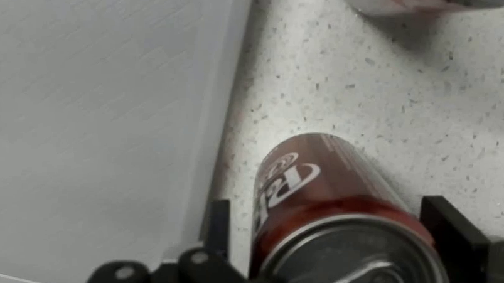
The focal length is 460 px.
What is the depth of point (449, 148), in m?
0.216
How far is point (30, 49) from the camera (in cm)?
21.0
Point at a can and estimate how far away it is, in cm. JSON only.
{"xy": [345, 256], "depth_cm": 13.0}
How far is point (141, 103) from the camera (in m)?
0.215
